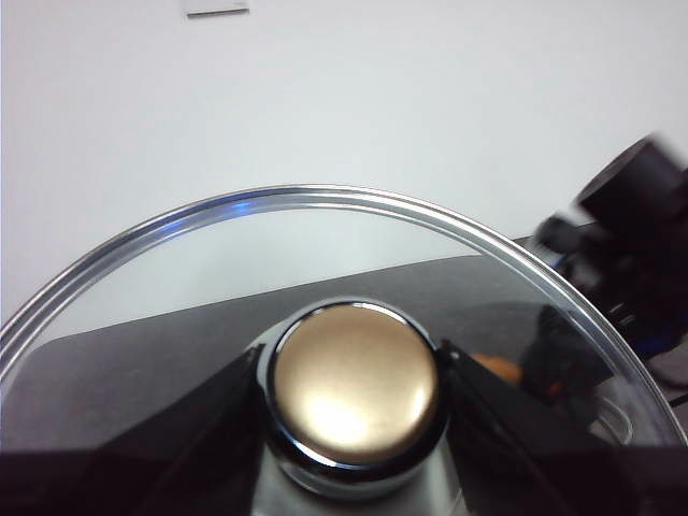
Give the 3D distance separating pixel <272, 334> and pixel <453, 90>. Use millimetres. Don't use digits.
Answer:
Seven hundred ninety-two millimetres.
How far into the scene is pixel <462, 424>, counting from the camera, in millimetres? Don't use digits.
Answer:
One hundred three millimetres.
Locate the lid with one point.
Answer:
<355, 231>
